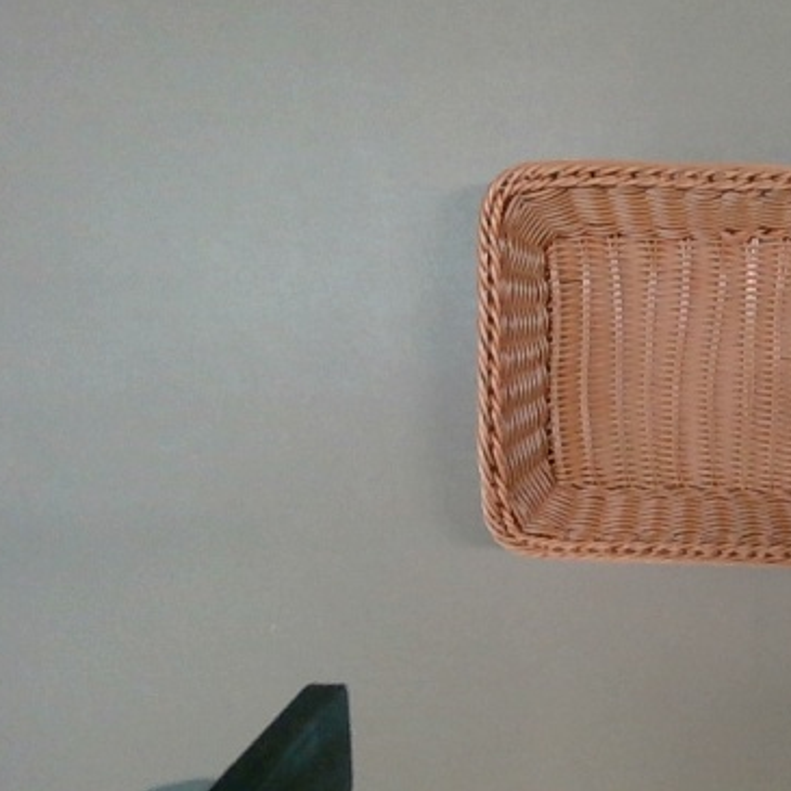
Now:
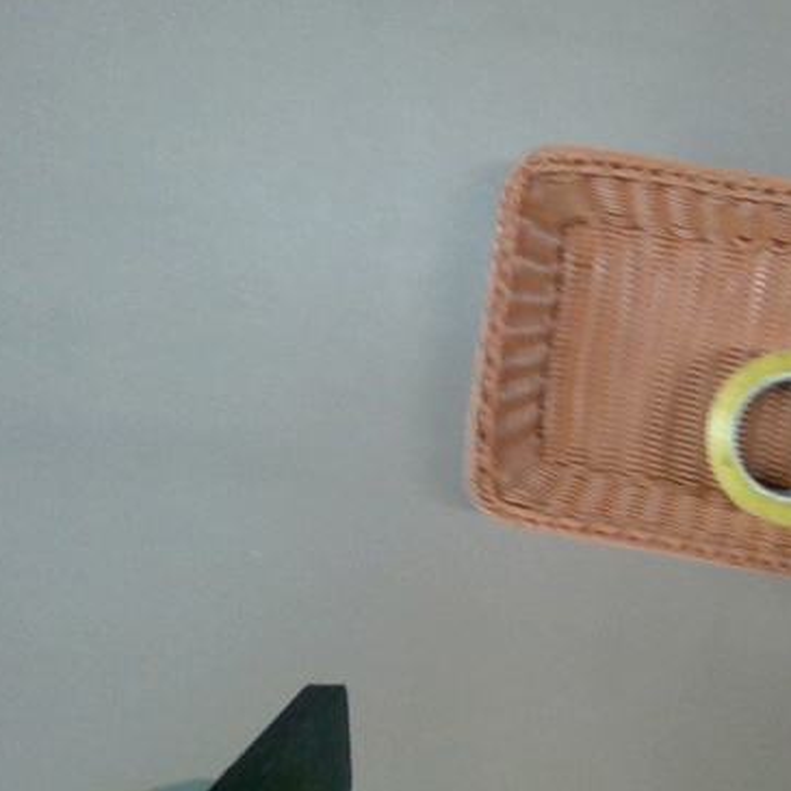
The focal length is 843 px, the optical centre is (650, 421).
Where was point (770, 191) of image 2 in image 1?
[752, 179]
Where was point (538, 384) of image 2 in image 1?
[542, 409]
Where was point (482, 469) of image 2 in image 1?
[498, 504]
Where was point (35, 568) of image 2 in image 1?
[45, 676]
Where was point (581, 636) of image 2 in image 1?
[622, 659]
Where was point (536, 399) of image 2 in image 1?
[542, 424]
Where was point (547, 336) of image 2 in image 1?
[544, 359]
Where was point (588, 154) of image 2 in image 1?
[562, 167]
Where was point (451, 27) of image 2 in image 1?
[400, 57]
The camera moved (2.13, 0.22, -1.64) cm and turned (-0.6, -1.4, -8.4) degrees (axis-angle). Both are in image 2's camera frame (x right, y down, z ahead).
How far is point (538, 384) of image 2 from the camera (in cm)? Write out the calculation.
In image 1: (542, 409)
Lens distortion: small
With the camera's turn undone = (542, 409) rotated by (0.6, 1.4, 8.4) degrees = (566, 386)
Parallax in x = 566 − 538 = 28 px
Pixels from centre = 566 − 650 = -84 px
Depth = (focal length × move right − pixels from centre × move ahead) ÷ parallax = (843 × 2.13 − (-84) × (-1.64)) ÷ 28 = (1795.59 − 137.76) ÷ 28 = 1657.83 ÷ 28 = 59.2 cm
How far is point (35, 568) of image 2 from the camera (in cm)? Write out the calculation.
In image 1: (45, 676)
Lens distortion: too large to triangulate
Depth by eye ≈ 63.8 cm
